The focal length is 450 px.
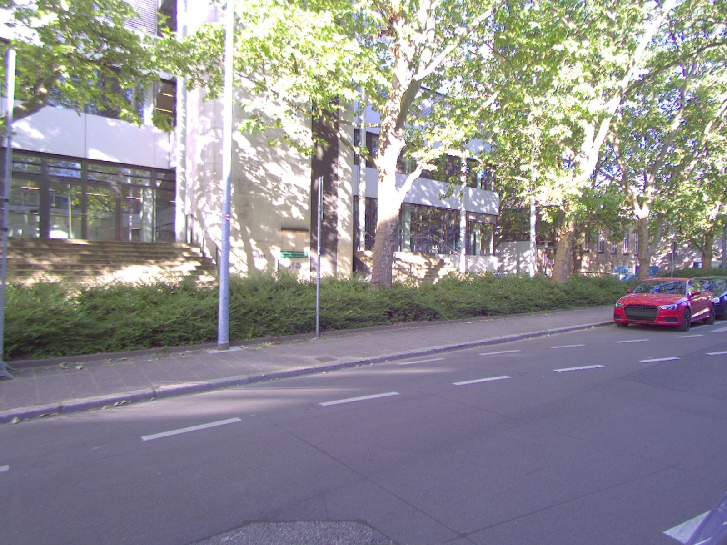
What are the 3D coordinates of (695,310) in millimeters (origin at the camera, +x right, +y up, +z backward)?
(9066, -994, -11993)

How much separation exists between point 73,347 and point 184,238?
10045mm

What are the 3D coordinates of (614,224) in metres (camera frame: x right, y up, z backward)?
(25.83, 4.80, -45.44)

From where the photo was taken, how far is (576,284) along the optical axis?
16.9m

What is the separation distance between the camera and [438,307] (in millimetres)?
11921

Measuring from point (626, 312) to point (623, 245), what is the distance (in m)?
48.6

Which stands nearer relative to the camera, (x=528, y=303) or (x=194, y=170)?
(x=528, y=303)

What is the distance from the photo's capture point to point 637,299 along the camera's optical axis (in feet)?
40.1

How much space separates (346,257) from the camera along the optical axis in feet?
65.1

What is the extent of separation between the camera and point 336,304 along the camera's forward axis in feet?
33.8

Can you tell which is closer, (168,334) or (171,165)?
(168,334)

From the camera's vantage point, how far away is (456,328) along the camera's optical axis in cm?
1089

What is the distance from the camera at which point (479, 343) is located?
31.4ft

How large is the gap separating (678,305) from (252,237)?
1379cm

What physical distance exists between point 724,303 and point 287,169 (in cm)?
1610

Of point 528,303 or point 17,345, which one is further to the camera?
point 528,303

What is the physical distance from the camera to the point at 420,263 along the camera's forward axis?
857 inches

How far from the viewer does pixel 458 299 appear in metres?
12.7

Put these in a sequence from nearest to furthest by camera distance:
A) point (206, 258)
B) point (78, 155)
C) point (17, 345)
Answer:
point (17, 345) → point (206, 258) → point (78, 155)

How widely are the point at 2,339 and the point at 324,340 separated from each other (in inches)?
193

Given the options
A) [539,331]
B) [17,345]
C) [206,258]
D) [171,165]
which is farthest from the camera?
[171,165]

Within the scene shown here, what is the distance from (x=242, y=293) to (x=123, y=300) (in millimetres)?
2479

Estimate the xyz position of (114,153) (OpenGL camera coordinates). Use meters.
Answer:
(-10.07, 4.63, -18.57)
